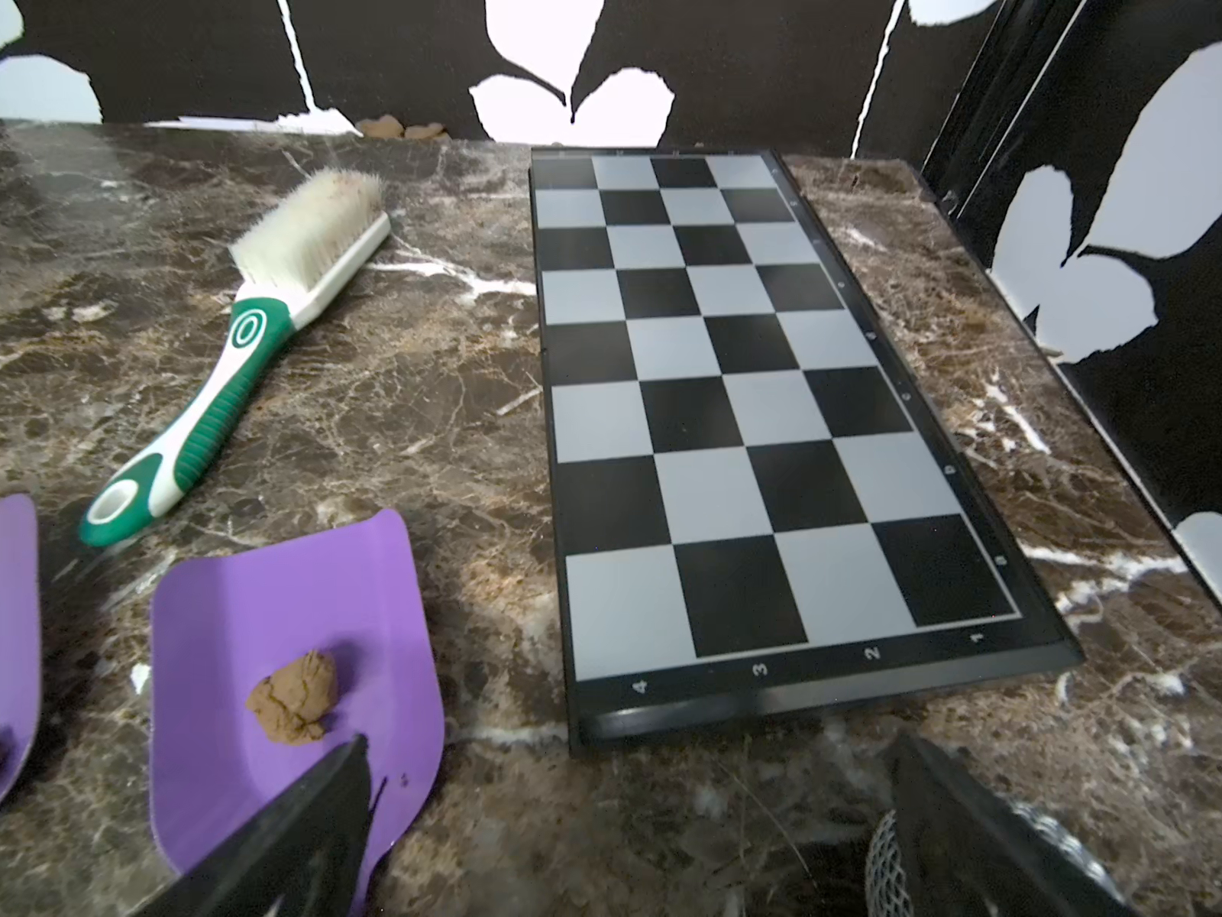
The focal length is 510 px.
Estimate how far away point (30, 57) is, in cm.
33.3
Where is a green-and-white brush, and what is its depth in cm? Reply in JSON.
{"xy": [246, 341], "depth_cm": 20.9}
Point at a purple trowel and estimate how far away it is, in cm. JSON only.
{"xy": [237, 620], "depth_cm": 14.6}
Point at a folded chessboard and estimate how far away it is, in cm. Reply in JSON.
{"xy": [753, 413], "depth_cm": 18.8}
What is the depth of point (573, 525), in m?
0.16
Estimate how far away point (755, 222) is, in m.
0.26
